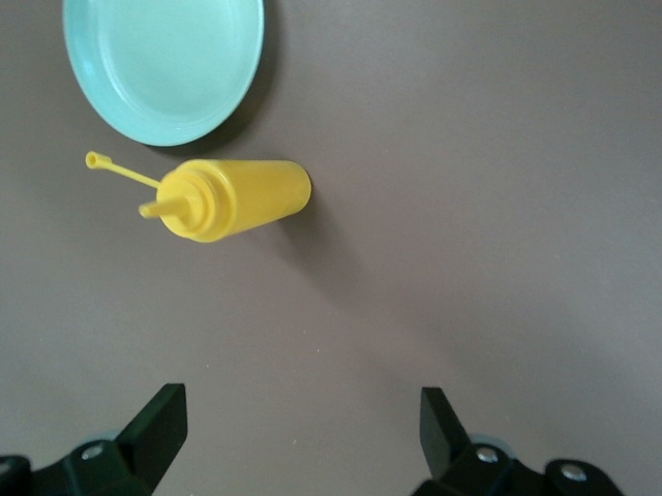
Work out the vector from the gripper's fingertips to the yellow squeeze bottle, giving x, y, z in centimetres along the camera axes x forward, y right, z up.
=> [5.1, -5.5, 8.6]
